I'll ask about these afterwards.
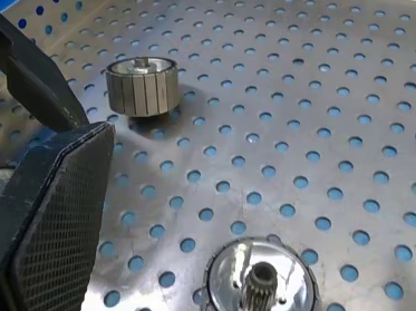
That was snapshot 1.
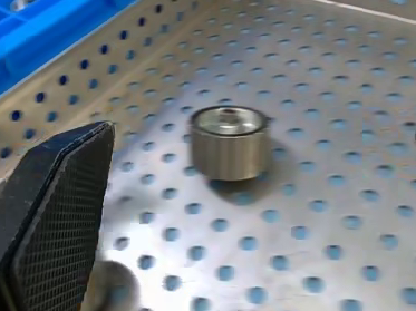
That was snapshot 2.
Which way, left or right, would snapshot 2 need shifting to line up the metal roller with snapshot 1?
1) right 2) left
2
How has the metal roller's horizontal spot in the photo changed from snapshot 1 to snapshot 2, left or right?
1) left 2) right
2
